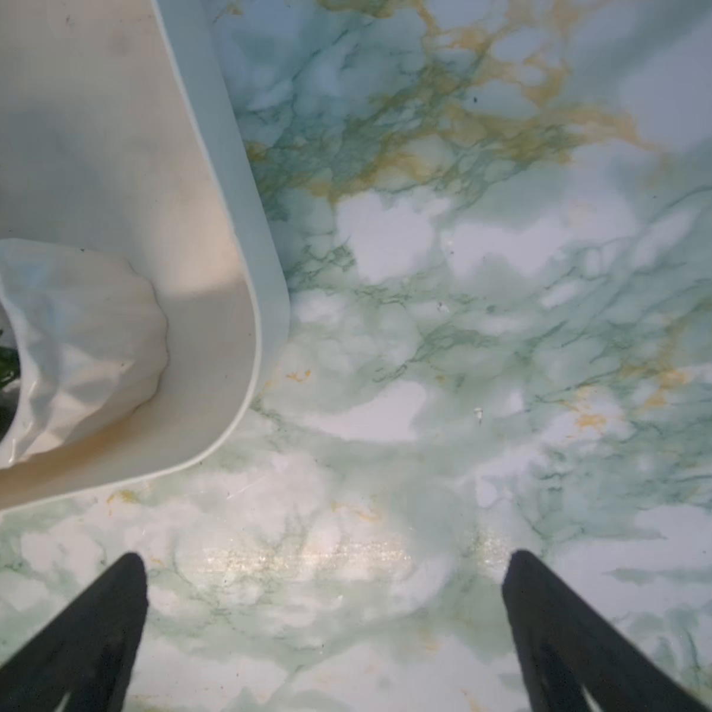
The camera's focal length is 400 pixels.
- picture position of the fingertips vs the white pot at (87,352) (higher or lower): Lower.
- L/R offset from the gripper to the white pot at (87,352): Left: 9.3 centimeters.
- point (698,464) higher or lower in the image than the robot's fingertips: Higher.
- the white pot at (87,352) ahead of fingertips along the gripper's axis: 7.9 centimeters.
